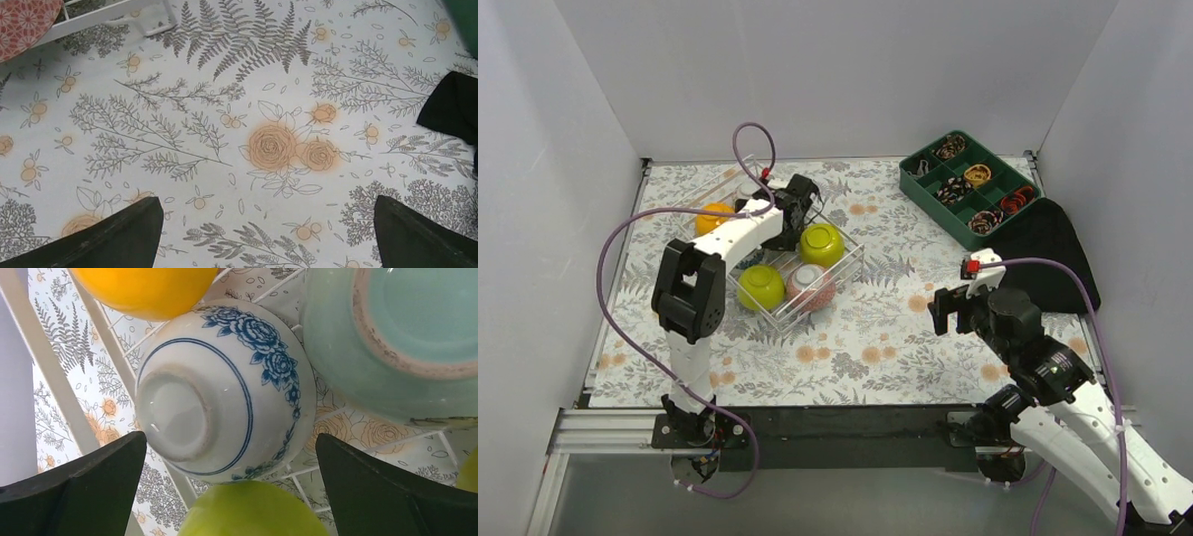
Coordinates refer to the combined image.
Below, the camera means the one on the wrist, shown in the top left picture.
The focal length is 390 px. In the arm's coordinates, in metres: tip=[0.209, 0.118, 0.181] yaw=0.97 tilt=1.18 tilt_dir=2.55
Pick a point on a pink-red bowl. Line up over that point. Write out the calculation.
Pink-red bowl: pixel (1, 6)
Where the gripper would land: (273, 242)
Gap right in the image ≈ -0.192 m
Gap up in the image ≈ 0.153 m
Image right, in the arm's axes = (cos(yaw), sin(yaw)) = (cos(0.97), sin(0.97)) = (0.565, 0.825)
Image up, in the arm's axes = (-sin(yaw), cos(yaw)) = (-0.825, 0.565)
Move = gap right × image right + gap up × image up = -0.192 × (0.565, 0.825) + 0.153 × (-0.825, 0.565) = (-0.235, -0.072) m
New position = tip + move = (0.209, 0.118) + (-0.235, -0.072) = (-0.026, 0.046) m
Length of the move = √((-0.235)² + (-0.072)²) = 0.246 m
Already lined up (within 0.02 m)? 0.246 ≥ 0.02, so no
